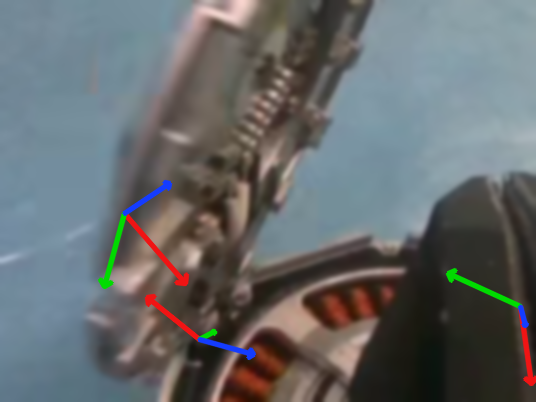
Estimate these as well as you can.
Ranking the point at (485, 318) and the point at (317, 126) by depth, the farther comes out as the point at (317, 126).
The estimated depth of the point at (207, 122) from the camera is 8.5 cm.
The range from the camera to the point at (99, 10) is 26.7 cm.
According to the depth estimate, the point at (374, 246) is 16.7 cm from the camera.
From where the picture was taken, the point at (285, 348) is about 15.0 cm away.
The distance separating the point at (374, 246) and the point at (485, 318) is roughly 10.1 cm.
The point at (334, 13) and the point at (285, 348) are 6.6 cm apart.
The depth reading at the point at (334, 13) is 11.7 cm.
